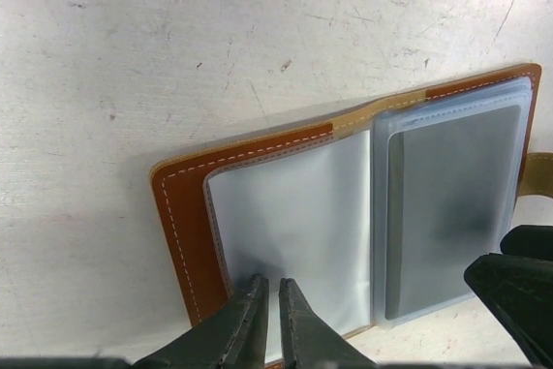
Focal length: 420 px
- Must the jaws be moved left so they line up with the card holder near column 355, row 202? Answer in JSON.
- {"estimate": false}
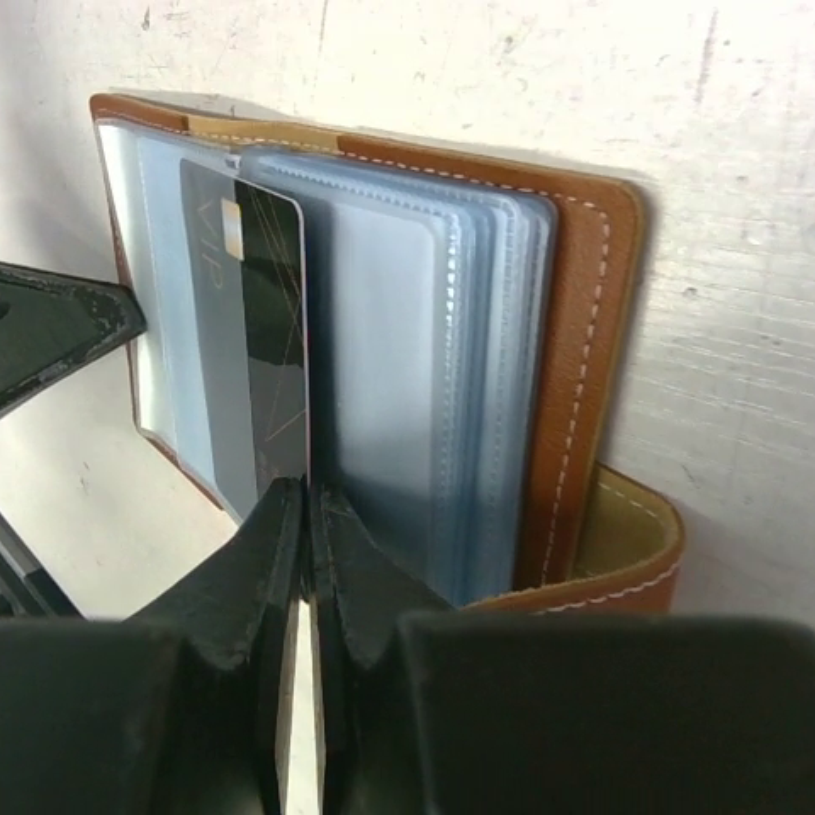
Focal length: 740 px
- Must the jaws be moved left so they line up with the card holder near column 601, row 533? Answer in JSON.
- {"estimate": false}
